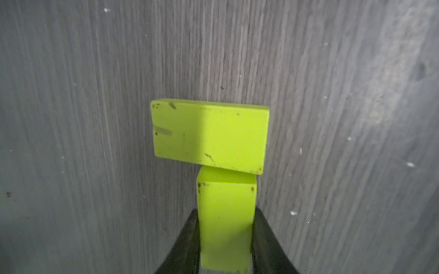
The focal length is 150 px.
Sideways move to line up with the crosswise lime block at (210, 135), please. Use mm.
Left 6 mm
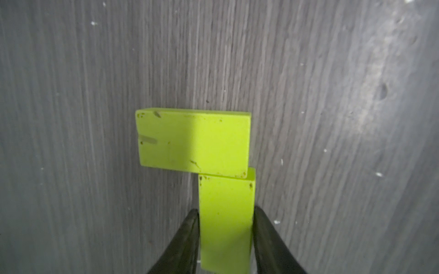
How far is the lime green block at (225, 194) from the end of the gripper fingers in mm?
Approx. 26 mm
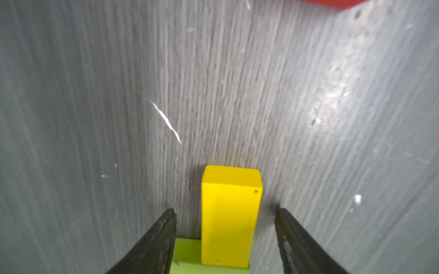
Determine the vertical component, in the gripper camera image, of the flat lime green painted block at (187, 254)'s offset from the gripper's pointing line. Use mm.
Down 26 mm
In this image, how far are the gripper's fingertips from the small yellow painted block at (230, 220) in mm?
Approx. 16 mm
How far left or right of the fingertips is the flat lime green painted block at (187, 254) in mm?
Left 24 mm
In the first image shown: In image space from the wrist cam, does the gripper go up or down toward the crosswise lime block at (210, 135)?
Up
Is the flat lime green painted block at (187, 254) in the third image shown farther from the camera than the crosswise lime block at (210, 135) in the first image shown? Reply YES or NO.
YES
